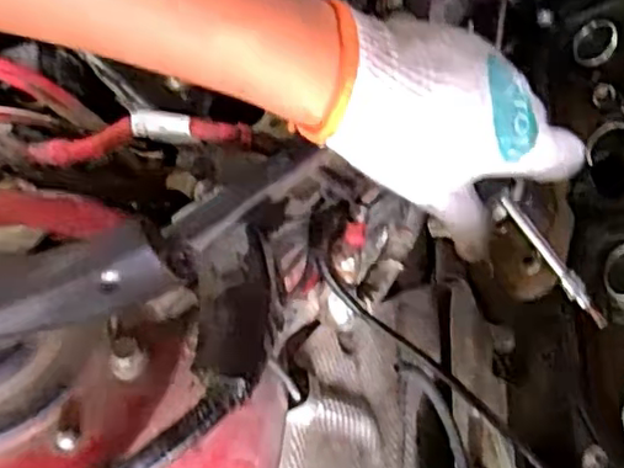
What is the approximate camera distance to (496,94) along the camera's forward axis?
1.147 ft

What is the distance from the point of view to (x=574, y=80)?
511 mm

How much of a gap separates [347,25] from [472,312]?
10.74 inches

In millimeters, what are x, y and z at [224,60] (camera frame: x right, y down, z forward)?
(-35, -75, 328)

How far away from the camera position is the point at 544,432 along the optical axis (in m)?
0.46

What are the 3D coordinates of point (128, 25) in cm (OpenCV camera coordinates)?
(-7.2, -8.6, 31.9)

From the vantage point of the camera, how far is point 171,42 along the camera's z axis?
32.4cm

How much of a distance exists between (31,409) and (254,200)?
14.3 cm

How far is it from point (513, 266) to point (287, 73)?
0.680 feet

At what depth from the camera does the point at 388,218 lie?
1.580 feet

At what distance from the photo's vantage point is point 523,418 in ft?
1.54

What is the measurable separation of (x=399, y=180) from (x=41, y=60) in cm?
26.1

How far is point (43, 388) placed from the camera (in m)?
0.38

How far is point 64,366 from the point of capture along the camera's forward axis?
385 millimetres

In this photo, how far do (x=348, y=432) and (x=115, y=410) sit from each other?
22.1cm

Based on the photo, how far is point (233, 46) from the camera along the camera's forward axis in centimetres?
32.3

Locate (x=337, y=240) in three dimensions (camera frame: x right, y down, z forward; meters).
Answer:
(0.017, 0.004, 0.420)

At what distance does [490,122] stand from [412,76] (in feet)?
0.15
